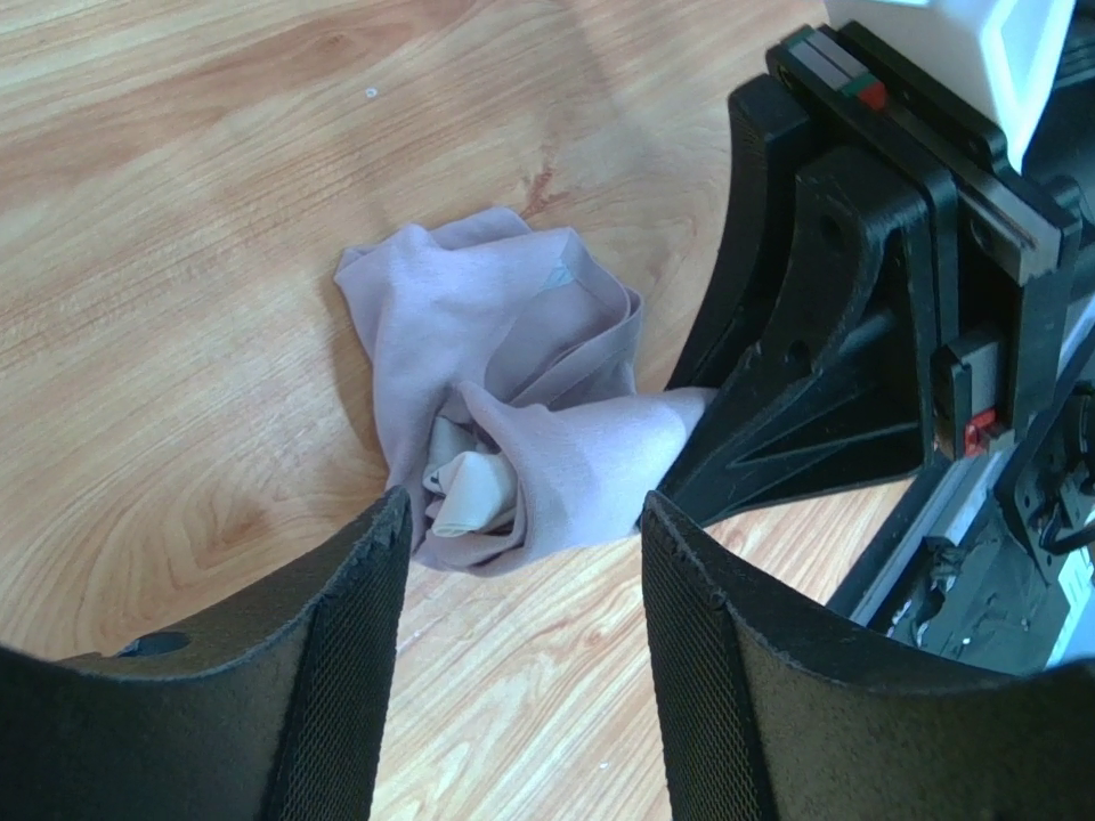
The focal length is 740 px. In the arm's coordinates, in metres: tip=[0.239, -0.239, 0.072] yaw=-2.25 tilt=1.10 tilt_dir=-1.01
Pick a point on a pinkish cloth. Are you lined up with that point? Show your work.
Pinkish cloth: at (509, 342)
Spot straight below the gripper: (482, 511)
Error right in the image ≈ 0.030 m
Error up in the image ≈ 0.050 m
Image right, in the arm's axes = (cos(yaw), sin(yaw)) = (cos(-2.25), sin(-2.25)) = (-0.628, -0.778)
Image up, in the arm's axes = (-sin(yaw), cos(yaw)) = (0.778, -0.628)
Move = error right × image right + error up × image up = 0.030 × (-0.628, -0.778) + 0.050 × (0.778, -0.628) = (0.020, -0.055) m
New position = tip + move = (0.239, -0.239) + (0.020, -0.055) = (0.259, -0.294) m
Length of the move = √(0.020² + (-0.055)²) = 0.059 m
Lined up (within 0.02 m)? 0.059 ≥ 0.02, so no
